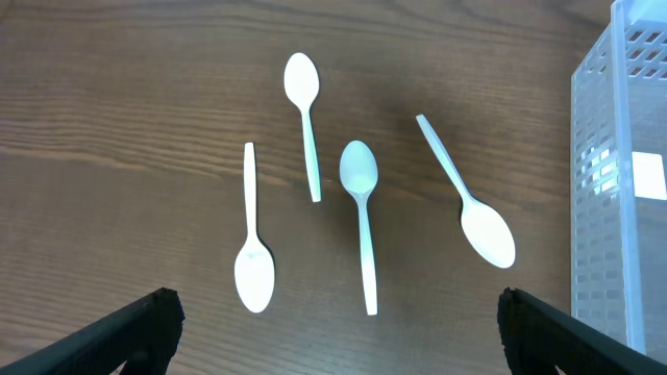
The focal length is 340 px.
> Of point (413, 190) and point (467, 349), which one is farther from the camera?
point (413, 190)
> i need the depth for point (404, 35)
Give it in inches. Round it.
15 inches
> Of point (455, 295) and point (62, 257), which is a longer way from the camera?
point (62, 257)
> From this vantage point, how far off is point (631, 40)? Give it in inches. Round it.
12 inches
